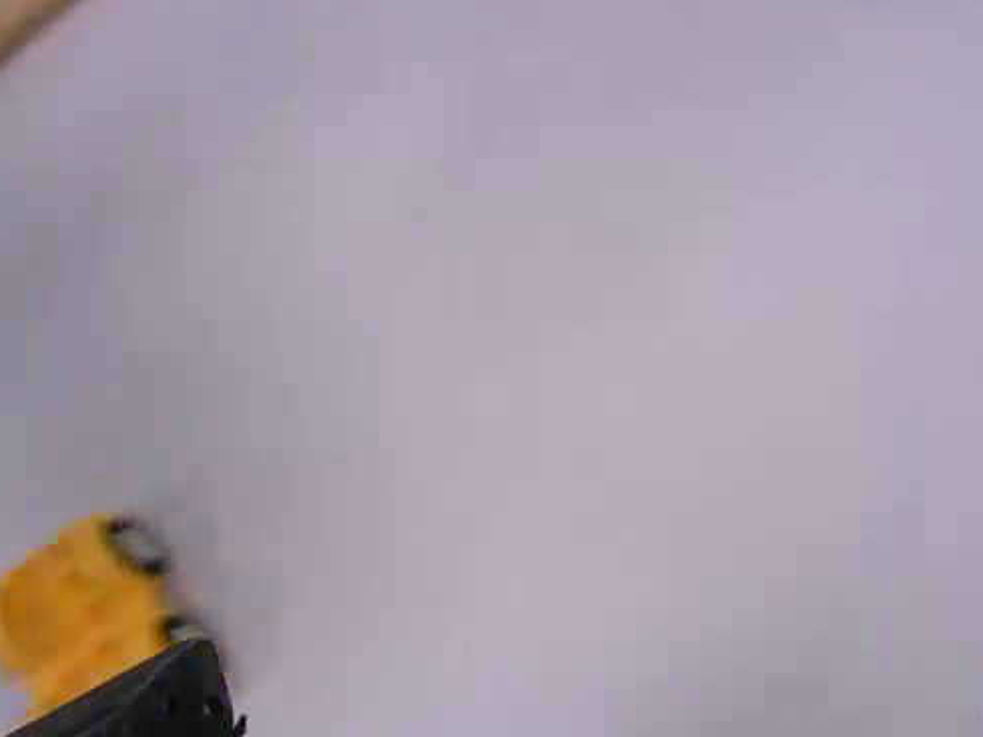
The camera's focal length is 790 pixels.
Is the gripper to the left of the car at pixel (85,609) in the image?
Nope
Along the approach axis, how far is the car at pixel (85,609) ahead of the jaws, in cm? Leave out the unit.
14.8
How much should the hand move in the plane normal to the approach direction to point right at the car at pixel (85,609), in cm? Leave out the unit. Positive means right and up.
-19.0, -12.1
